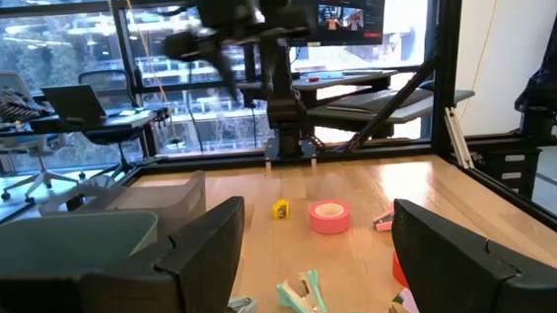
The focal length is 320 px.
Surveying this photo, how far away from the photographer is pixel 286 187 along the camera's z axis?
2.079 feet

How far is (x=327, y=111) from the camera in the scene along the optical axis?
102.4cm

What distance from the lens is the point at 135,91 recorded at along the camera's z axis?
3.478 m

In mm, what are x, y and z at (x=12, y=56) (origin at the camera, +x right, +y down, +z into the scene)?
(-2667, -1003, 3237)

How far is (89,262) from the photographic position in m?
0.406

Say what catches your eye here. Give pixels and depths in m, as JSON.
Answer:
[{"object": "pink tape", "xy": [330, 215], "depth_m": 0.485}]

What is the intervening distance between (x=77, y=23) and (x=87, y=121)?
1788 mm

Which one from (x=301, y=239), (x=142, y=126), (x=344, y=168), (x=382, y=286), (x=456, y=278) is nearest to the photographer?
(x=456, y=278)

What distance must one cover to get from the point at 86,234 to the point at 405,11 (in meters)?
3.585

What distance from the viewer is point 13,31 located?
3180 millimetres

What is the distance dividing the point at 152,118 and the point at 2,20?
2.366 m

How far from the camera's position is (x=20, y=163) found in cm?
341.6

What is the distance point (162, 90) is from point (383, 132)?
10.188ft

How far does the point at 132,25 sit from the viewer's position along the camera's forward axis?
3317 mm

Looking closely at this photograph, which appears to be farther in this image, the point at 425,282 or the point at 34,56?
the point at 34,56

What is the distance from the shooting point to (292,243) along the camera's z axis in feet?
1.457

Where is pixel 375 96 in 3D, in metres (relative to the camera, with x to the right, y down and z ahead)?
(0.334, -0.206, 1.092)

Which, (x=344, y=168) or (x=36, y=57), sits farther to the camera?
(x=36, y=57)
